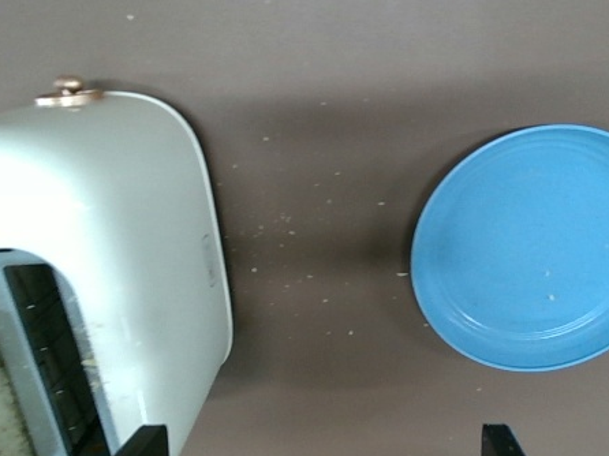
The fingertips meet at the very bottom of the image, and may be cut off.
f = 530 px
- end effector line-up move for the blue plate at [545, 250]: right by 15.3 cm, up by 2.8 cm
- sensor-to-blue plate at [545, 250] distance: 41.1 cm
